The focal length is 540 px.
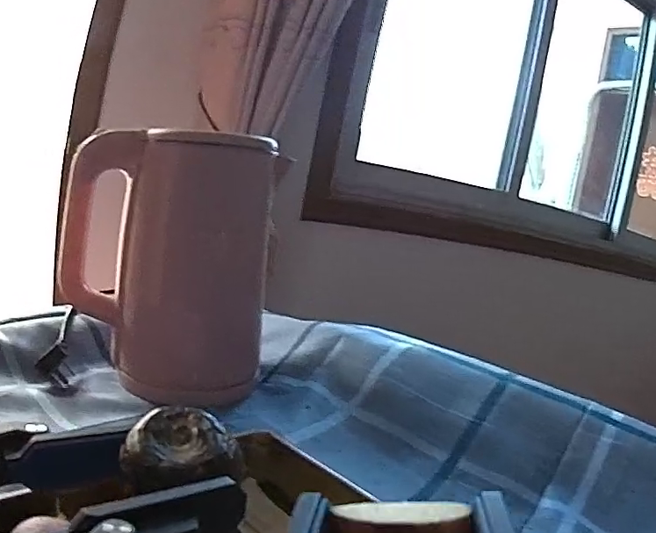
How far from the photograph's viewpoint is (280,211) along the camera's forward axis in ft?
3.998

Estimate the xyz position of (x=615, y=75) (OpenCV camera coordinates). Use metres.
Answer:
(0.971, -0.727, 1.627)

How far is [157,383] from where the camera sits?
0.430m

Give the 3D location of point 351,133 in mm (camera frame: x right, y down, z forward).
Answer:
(50, -320, 1259)

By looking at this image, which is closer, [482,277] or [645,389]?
[482,277]

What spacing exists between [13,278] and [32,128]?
1.093 ft

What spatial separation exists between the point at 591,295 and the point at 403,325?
2.377 feet

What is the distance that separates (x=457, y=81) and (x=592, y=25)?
2.020 ft

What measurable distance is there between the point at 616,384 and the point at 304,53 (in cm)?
164.0

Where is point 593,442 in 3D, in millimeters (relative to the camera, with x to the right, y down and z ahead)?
(208, 134, 368)

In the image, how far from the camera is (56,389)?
41.6 cm

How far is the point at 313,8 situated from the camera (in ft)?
3.320

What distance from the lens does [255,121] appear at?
1055 mm

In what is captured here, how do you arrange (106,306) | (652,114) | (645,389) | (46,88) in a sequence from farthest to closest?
(645,389) > (652,114) > (46,88) > (106,306)

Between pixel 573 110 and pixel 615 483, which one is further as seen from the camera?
pixel 573 110

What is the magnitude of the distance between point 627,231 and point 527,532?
1.775 meters

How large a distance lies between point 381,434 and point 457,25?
4.254 feet

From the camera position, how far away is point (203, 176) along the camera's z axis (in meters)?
0.414

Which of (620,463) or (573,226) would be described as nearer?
(620,463)

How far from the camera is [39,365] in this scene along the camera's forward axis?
1.343 feet

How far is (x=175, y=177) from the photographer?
41.3cm

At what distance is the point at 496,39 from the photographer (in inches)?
56.26

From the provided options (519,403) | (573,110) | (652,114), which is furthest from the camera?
(652,114)
